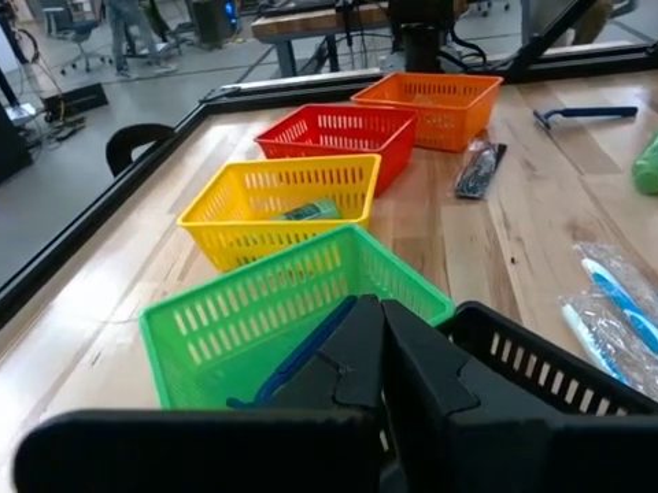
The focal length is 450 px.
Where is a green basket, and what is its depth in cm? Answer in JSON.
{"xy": [224, 329], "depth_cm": 32.6}
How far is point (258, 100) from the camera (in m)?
0.86
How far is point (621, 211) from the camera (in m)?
0.40
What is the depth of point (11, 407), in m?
0.32
